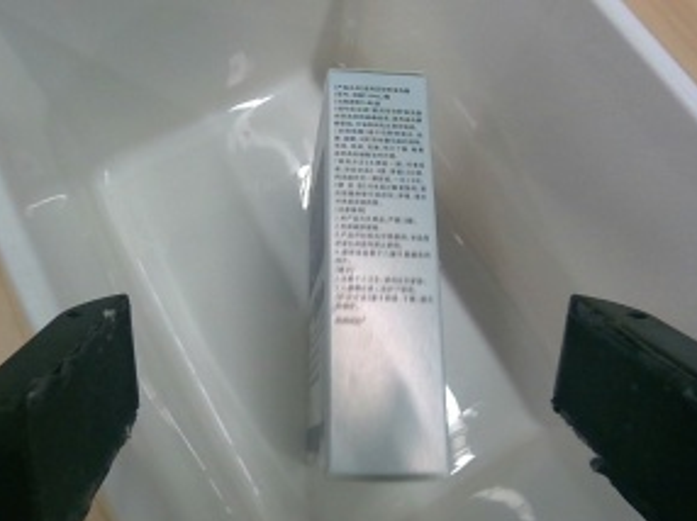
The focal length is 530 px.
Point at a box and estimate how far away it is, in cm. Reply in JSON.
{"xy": [376, 432], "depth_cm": 15.3}
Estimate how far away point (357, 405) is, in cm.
15.5
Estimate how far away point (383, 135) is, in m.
0.18
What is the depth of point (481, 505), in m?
0.23
